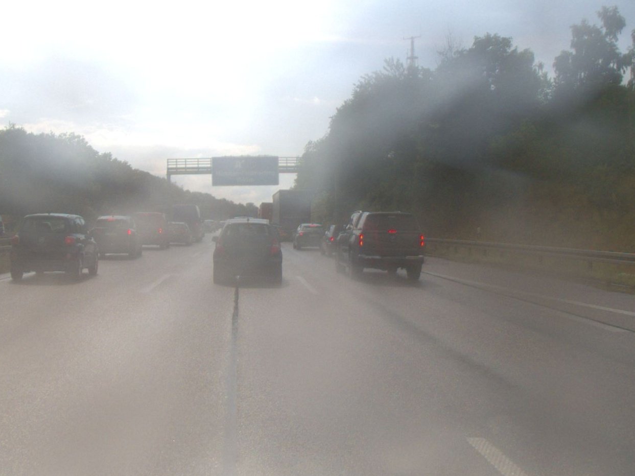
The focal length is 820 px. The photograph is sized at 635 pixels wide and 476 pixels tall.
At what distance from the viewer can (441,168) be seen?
185ft

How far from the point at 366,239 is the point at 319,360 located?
12361 millimetres

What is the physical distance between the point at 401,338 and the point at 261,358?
2.54m

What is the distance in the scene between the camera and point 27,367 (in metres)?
8.41

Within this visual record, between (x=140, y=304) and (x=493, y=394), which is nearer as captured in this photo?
(x=493, y=394)

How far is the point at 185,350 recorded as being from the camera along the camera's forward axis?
9596mm

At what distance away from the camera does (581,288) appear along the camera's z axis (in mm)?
20167

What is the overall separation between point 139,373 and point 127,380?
231 mm

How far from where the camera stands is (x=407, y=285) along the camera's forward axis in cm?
2125

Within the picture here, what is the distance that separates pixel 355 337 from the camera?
11176 millimetres

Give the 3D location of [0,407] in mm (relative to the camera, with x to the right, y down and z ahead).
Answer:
(-2582, 1323, 6614)

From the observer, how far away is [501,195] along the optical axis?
5073 cm

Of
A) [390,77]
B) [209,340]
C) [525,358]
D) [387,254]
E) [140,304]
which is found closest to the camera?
[525,358]

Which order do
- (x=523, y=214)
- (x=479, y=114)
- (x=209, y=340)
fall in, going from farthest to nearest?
(x=479, y=114) → (x=523, y=214) → (x=209, y=340)

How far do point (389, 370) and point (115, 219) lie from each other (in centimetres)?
2569

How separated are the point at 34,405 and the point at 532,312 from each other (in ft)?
32.7

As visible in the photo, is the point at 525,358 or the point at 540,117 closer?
the point at 525,358

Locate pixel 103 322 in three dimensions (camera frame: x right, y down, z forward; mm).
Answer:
(-3273, 1235, 12482)

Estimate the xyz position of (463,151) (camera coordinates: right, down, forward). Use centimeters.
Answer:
(979, -559, 5628)

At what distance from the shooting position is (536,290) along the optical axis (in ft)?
63.6

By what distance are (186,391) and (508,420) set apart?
2.79 m

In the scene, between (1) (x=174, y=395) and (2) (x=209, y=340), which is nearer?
(1) (x=174, y=395)

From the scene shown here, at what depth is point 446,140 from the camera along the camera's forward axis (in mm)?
54153
